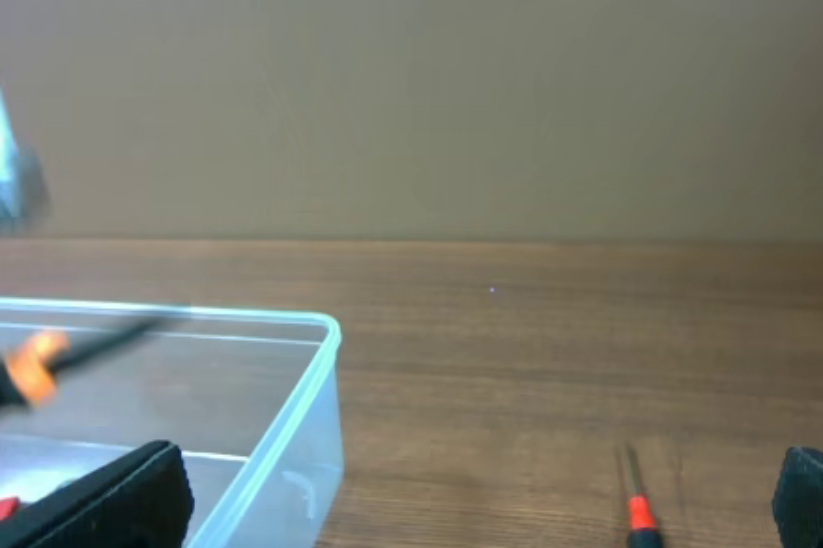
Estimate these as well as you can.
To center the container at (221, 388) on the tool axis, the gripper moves 0.150 m to the left and 0.141 m down.
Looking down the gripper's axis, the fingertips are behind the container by 0.206 m.
